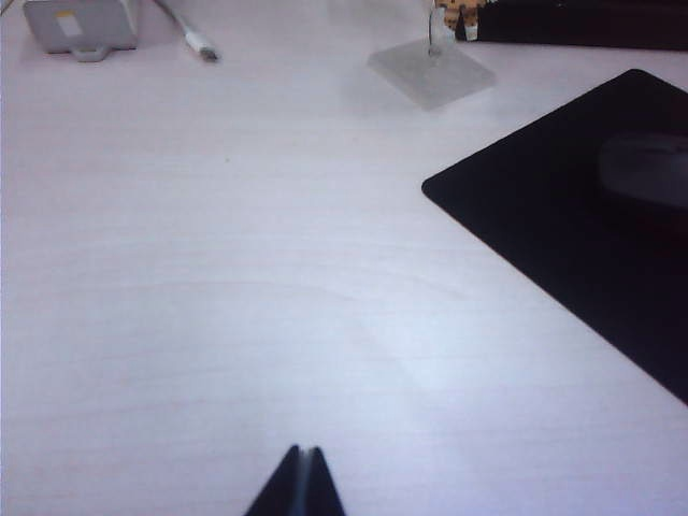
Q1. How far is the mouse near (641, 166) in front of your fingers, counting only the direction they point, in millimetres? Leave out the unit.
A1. 167

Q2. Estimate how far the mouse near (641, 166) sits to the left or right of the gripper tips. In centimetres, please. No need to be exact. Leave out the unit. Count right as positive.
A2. +15

